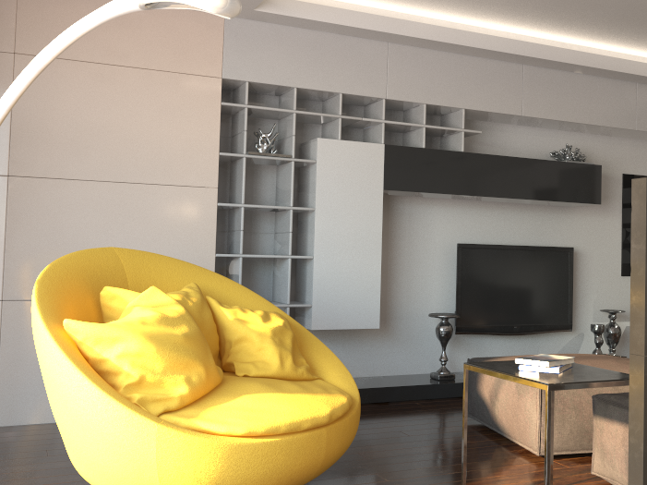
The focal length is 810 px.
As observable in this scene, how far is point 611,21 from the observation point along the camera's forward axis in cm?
545

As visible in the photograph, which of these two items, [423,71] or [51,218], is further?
[423,71]

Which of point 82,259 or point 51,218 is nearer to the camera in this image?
point 82,259

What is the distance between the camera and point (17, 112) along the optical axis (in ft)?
16.1

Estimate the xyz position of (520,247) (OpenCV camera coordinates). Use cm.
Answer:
(155, 4, 631)

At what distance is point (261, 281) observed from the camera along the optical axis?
5.74 meters

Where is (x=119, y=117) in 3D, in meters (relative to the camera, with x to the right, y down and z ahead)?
(-1.20, -0.75, 5.08)

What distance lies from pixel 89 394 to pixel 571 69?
4646 mm

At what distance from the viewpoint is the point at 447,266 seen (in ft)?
20.5

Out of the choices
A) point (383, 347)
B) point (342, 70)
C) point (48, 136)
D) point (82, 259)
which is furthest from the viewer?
point (383, 347)

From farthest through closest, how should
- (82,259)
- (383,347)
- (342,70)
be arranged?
1. (383,347)
2. (342,70)
3. (82,259)

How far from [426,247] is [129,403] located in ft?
12.0

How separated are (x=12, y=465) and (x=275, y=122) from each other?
2770 millimetres

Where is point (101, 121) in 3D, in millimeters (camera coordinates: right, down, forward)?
(-1295, -717, 5050)

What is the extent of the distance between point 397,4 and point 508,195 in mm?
1642

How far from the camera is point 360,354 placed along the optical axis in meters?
6.00

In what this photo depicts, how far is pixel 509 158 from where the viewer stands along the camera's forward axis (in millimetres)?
6003

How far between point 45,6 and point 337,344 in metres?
2.86

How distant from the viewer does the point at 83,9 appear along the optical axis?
16.5 feet

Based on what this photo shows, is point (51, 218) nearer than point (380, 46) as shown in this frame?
Yes

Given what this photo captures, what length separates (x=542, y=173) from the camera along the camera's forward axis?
6.11m

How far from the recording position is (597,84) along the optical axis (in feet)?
20.6

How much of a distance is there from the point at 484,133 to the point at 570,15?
1.29m
